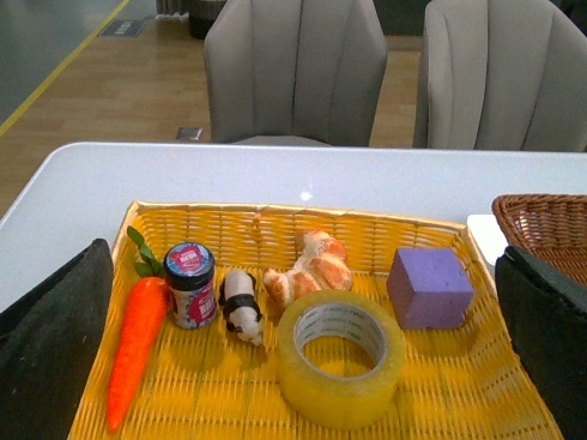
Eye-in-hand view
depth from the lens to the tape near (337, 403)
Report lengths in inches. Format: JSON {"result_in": 14.8}
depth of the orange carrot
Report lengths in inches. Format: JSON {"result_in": 17.5}
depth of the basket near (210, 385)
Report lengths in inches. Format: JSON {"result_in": 16.9}
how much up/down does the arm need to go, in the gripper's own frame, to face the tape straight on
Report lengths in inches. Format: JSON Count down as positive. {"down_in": 11.2}
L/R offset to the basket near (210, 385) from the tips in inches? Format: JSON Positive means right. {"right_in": -2.0}
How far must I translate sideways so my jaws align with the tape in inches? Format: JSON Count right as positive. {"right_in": 2.2}
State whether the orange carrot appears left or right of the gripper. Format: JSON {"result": "left"}
